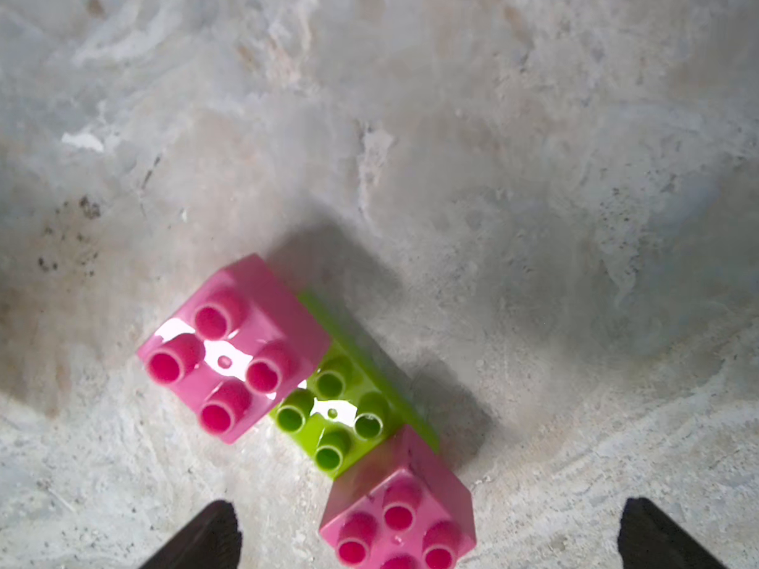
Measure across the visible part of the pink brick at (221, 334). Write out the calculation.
Actual size ≈ 3.0 cm
Edges: (189, 299), (281, 400)
Apparent size = √((281 − 189)² + (400 − 299)²) = 137 px
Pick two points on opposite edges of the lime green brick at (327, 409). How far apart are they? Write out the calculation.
Actual size ≈ 3.1 cm
Edges: (294, 439), (375, 367)
Apparent size = √((375 − 294)² + (439 − 367)²) = 108 px
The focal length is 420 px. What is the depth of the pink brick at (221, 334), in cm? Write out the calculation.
Depth = focal length × actual size ÷ apparent size = 420 × 3.0 ÷ 137 = 9.2 cm
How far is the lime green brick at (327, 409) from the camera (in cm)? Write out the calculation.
Depth = focal length × actual size ÷ apparent size = 420 × 3.1 ÷ 108 = 12.1 cm
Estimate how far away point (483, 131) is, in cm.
11.5
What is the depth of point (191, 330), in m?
0.097
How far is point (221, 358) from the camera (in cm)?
9.9
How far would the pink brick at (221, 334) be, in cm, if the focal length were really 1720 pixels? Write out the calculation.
Depth = focal length × actual size ÷ apparent size = 1720 × 3.0 ÷ 137 = 37.7 cm
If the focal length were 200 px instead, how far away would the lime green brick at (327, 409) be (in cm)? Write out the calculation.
Depth = focal length × actual size ÷ apparent size = 200 × 3.1 ÷ 108 = 5.7 cm
